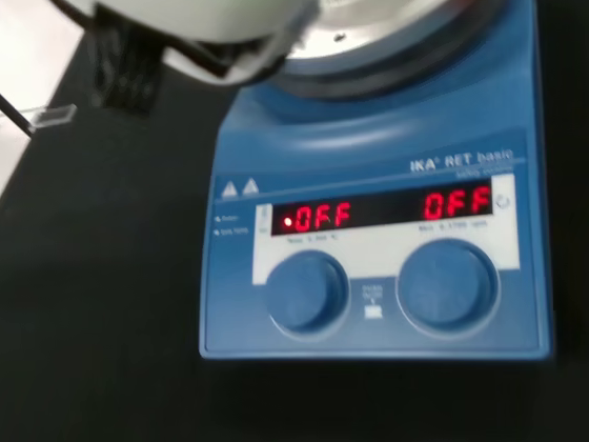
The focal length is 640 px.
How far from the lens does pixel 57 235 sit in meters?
0.449

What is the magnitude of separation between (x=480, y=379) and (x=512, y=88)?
0.409ft

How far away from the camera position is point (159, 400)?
0.334 metres

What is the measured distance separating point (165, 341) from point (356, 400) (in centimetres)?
11.9

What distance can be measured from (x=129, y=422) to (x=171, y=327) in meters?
0.054

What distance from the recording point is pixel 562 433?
253 millimetres

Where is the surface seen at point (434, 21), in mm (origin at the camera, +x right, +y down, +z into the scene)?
(61, -87, 285)

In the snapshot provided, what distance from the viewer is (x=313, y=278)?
0.895 feet

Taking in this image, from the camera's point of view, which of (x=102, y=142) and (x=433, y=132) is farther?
(x=102, y=142)

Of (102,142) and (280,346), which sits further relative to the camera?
(102,142)

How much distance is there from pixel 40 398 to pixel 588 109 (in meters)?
0.337

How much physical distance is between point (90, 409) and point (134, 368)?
3.1cm

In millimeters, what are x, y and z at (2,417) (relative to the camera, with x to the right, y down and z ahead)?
(-167, 113, 369)

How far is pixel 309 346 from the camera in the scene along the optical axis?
10.74 inches

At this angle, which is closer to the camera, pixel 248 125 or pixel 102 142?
pixel 248 125

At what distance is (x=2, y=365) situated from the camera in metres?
0.394

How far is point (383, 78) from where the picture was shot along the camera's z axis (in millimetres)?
304

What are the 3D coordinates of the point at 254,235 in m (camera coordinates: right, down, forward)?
(-0.019, 0.007, 0.305)

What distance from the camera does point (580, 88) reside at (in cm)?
34.6

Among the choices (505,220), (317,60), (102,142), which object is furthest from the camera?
(102,142)

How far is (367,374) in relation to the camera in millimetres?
297

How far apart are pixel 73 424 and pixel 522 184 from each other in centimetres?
25.9

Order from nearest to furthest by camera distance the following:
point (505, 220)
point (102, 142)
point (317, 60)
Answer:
point (505, 220), point (317, 60), point (102, 142)
